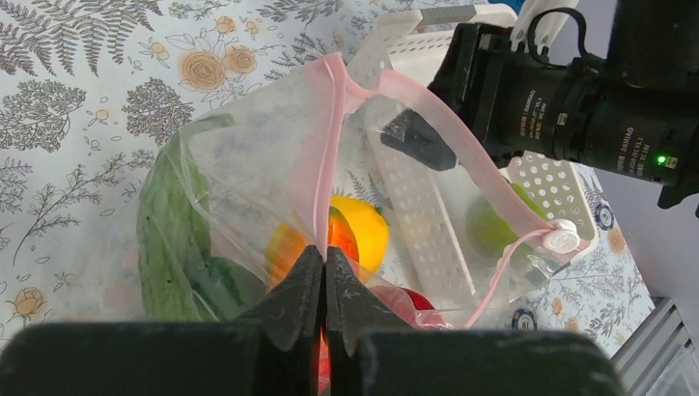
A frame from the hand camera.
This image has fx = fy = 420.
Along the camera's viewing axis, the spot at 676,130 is 22.0 cm out.
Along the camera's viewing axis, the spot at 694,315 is 66.2 cm out.
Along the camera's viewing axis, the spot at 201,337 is 3.3 cm out.
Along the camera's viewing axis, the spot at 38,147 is 31.0 cm out.
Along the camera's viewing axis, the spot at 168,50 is 37.4 cm out.
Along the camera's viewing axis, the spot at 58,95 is 32.4 cm out.
